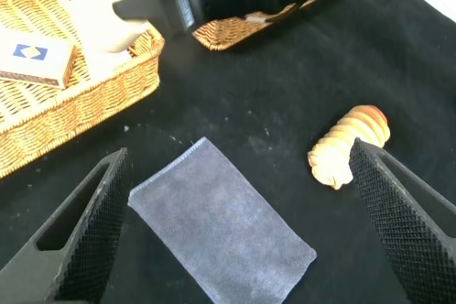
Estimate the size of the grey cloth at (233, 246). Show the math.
Actual size ≈ 17.8 cm
Endpoints: (161, 170), (283, 299)
Size in the image = √((283 - 161)² + (299 - 170)²) = 178 px
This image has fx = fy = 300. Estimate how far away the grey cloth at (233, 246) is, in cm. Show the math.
Distance from the camera = focal length × actual size / size in the image = 300 × 17.8 / 178 = 30.0 cm
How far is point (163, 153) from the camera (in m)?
0.34
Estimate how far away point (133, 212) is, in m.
0.30
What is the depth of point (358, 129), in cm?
37.5
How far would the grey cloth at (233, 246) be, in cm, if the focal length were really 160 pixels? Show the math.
Distance from the camera = focal length × actual size / size in the image = 160 × 17.8 / 178 = 16.0 cm
